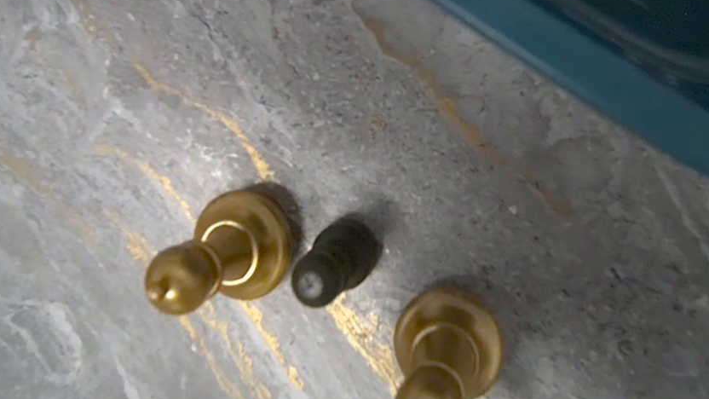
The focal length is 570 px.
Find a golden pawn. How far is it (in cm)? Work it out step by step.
Pixel: (238, 254)
Edges: (172, 314), (280, 208)
Size in pixels = √((280 - 172)² + (314 - 208)²) = 151 px
Real size ≈ 3.5 cm
Distance from the camera = focal length · real size / size in pixels = 570 · 3.5 / 151 = 13.2 cm
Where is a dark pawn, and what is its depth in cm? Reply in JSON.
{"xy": [340, 262], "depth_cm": 12.2}
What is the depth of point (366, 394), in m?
0.144
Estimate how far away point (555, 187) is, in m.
0.132
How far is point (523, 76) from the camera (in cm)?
13.1
